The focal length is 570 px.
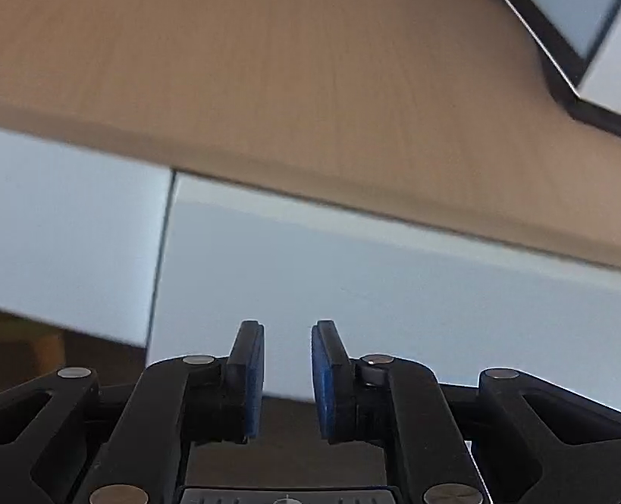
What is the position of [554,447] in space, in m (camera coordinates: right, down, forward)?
(0.034, 0.028, 0.072)

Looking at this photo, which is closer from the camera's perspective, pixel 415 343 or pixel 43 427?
pixel 43 427

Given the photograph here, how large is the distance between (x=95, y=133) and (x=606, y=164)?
0.336 m

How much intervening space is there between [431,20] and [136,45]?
0.269 meters

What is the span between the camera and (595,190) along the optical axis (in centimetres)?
33.3

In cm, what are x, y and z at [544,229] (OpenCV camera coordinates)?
(12.6, -1.1, 28.9)

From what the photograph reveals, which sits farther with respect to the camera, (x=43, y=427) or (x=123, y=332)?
(x=123, y=332)

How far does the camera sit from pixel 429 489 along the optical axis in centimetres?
6.5

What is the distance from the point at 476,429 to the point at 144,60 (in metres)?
0.263

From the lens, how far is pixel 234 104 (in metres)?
0.281

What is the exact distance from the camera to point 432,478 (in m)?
0.068

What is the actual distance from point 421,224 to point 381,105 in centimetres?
8.5

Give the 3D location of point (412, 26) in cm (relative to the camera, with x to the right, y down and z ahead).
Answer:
(8.3, -17.9, 42.3)

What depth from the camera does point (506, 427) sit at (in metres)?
0.082

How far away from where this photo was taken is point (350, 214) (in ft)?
0.900

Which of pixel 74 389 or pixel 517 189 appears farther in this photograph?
pixel 517 189

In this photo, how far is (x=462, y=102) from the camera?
35.7 cm

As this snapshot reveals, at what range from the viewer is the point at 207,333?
1.111ft

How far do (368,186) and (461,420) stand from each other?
0.184 meters

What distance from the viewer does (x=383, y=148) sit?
0.294m

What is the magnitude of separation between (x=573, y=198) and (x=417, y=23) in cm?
20.6
